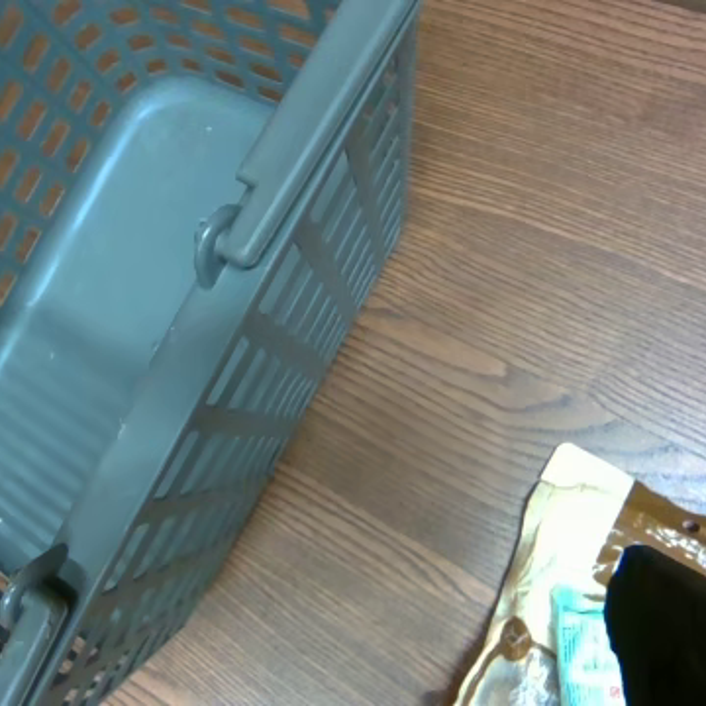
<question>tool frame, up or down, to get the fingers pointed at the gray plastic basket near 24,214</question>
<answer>down</answer>
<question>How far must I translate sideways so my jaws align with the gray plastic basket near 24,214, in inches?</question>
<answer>6.9 in left</answer>
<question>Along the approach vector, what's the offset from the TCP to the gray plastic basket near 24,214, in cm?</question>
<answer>36.3 cm</answer>
